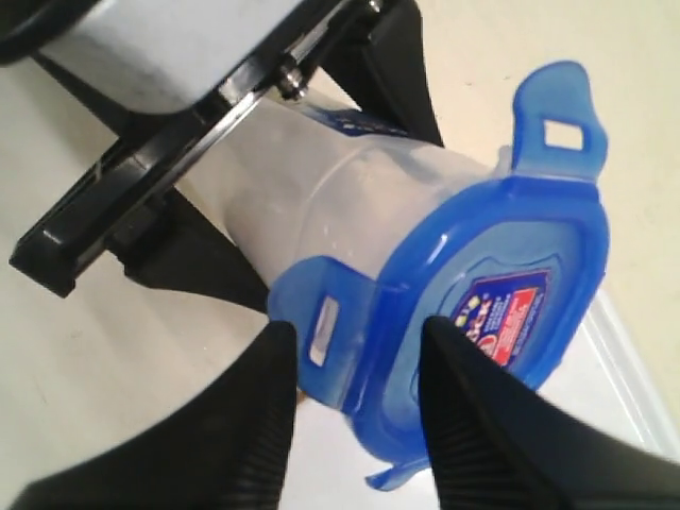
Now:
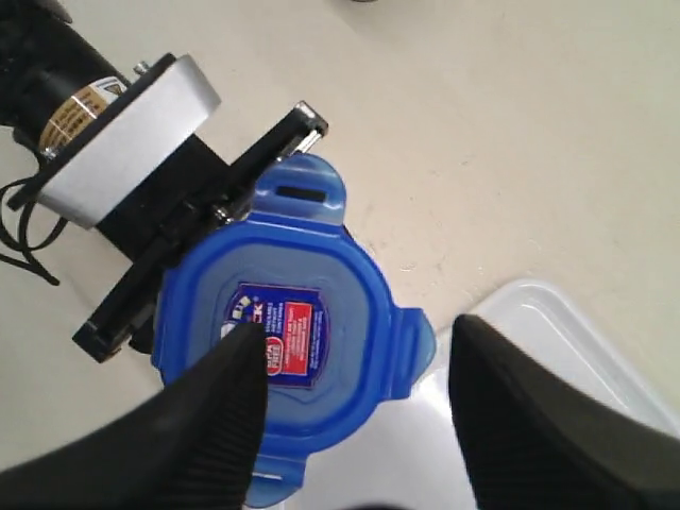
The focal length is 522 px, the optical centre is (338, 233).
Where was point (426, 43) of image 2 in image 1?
out of view
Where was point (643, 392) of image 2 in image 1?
[651, 385]
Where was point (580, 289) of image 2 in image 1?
[612, 265]
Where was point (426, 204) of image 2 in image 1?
[464, 132]
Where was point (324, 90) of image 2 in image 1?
out of view
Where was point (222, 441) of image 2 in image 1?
on the gripper
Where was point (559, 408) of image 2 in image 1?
on the gripper
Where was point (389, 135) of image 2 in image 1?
[432, 24]
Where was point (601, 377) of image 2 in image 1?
[614, 365]
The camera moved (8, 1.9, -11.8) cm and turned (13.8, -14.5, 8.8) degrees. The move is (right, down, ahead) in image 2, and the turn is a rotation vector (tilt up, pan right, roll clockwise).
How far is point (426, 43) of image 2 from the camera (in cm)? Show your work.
Match in image 1: out of view, so can't triangulate
Depth by eye ≈ 45.9 cm
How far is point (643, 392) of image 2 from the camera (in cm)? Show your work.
Match in image 1: (651, 385)
Lens distortion: small
With the camera's turn undone = (651, 385) rotated by (-13.8, 14.5, -8.8) degrees = (964, 511)
Shift in x = 964 - 643 = 321 px
Pixels from centre = 964 - 338 = 626 px
Depth = (focal length · move right - pixels from centre · move ahead) / shift = (522 · 8 - 626 · (-11.8)) / 321 = (4176 - (-7386.8)) / 321 = 11562.8 / 321 = 36.0 cm
